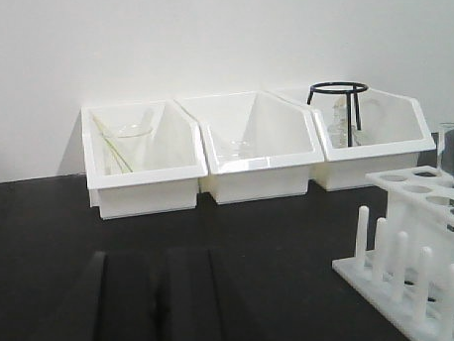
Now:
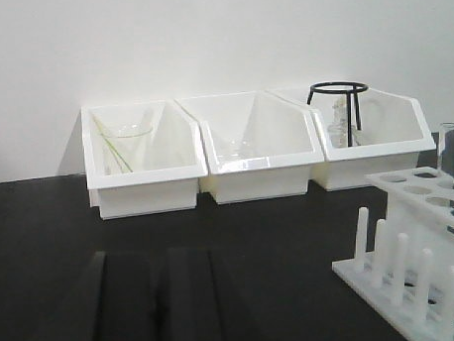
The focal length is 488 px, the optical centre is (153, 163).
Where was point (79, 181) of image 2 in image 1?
[79, 181]
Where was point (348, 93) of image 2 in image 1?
[348, 93]
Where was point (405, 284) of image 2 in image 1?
[406, 282]
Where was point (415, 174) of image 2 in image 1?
[415, 174]
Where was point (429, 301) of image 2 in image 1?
[429, 299]
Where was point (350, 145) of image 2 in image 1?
[350, 145]
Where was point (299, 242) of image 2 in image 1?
[299, 241]
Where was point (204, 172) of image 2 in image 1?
[204, 173]
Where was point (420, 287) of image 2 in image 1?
[420, 285]
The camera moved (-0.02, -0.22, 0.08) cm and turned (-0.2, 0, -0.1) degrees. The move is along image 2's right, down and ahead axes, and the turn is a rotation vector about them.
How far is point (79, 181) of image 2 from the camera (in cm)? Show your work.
Same point in image 1: (79, 181)
Lens distortion: small
Without the rotation = (79, 181) rotated by (0.2, 0, 0.1) degrees = (79, 179)
Shift in y = 179 - 181 = -2 px, too small to triangulate
Depth by eye: about 80.4 cm
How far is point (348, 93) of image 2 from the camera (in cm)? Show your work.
Same point in image 1: (348, 93)
Lens distortion: small
Without the rotation = (348, 93) rotated by (0.2, 0, 0.1) degrees = (348, 92)
Shift in y = 92 - 93 = -1 px, too small to triangulate
Depth by eye: about 69.7 cm
